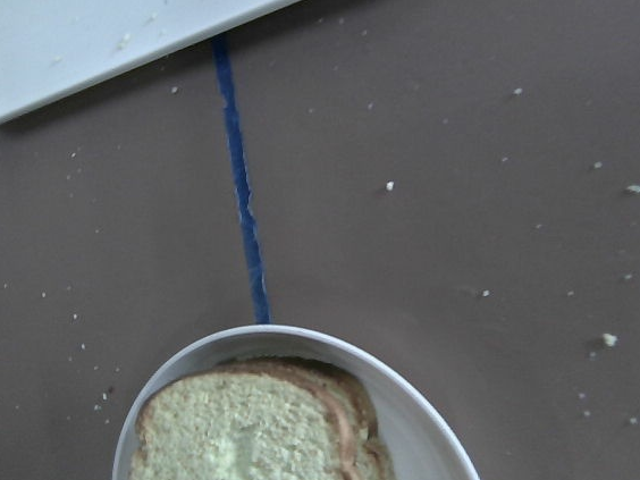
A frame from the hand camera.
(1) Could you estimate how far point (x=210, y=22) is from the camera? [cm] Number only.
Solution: 28.6
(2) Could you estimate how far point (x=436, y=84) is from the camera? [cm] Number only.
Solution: 25.1
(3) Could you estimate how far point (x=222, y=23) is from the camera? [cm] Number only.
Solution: 27.7
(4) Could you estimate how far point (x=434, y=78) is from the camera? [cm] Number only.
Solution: 25.2
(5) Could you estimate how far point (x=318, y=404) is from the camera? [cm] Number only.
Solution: 22.7
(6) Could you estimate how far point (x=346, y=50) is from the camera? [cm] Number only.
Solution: 26.5
